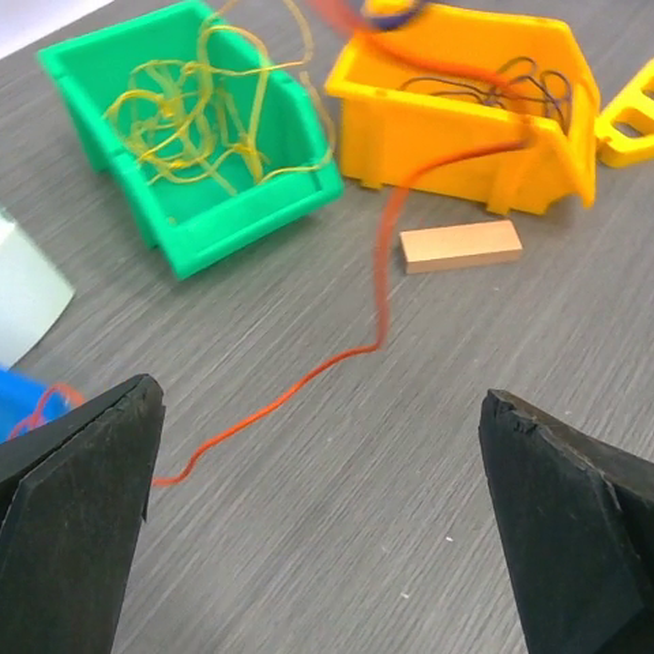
Horizontally, the gripper falls on this side of the yellow triangle in the photo: left
In the photo, the yellow bin at [414, 119] appears, relative to the yellow triangle, more to the left.
